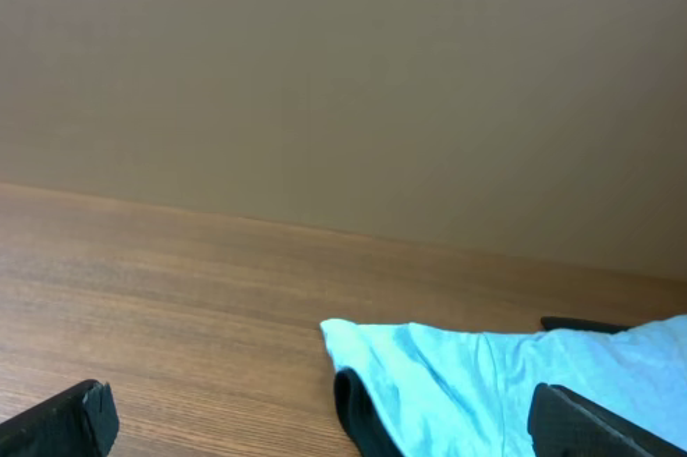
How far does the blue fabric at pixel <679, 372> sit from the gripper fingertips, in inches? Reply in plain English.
The straight-line distance between the gripper tips and the blue fabric at pixel <679, 372> is 17.0 inches.
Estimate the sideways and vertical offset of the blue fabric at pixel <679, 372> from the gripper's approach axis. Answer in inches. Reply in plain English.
The sideways and vertical offset from the gripper's axis to the blue fabric at pixel <679, 372> is 12.0 inches right and 7.7 inches down.
